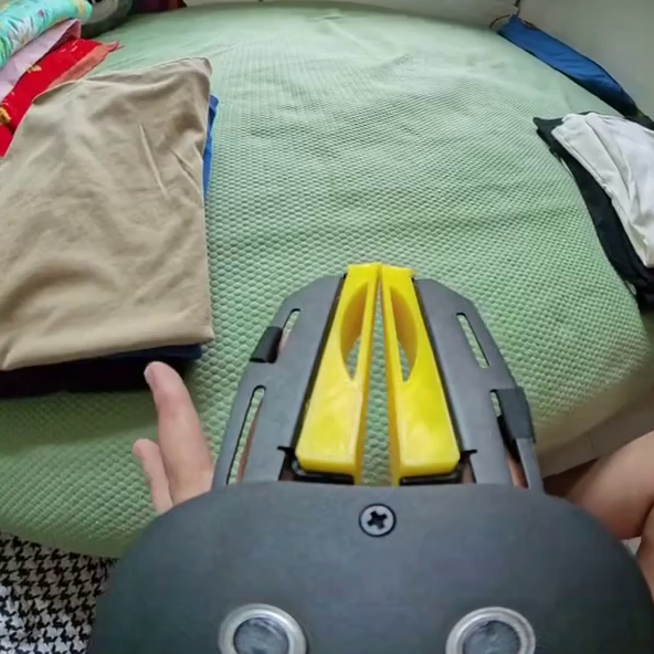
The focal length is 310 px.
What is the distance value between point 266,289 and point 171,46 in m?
1.03

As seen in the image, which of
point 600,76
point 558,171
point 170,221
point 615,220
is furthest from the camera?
point 600,76

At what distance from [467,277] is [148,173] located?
402mm

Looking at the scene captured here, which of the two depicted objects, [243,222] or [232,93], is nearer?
[243,222]

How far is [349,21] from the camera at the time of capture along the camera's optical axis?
0.91m

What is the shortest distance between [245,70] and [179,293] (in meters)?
0.64

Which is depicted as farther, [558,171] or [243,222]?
[558,171]

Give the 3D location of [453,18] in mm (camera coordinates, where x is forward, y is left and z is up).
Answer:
(1174, -683, 1880)

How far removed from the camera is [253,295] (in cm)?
33.6

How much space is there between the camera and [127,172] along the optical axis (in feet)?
0.97

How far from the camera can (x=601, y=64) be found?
2.456 feet

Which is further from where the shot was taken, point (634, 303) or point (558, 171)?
point (558, 171)

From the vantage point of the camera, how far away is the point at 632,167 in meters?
0.32

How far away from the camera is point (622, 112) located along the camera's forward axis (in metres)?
0.71

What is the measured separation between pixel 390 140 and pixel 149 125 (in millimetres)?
382

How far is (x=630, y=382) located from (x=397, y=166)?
19.98 inches

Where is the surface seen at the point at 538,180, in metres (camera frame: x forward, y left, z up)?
(0.433, -0.379, 0.262)

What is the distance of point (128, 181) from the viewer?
0.29 m

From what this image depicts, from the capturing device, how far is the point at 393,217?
0.39 m

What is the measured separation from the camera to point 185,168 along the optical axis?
12.15 inches

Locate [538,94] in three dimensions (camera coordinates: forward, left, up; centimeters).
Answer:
(64.9, -65.1, 73.8)

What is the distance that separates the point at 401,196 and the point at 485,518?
1.399 feet

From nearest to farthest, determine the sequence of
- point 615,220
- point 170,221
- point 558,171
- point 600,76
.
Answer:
point 170,221 < point 615,220 < point 558,171 < point 600,76
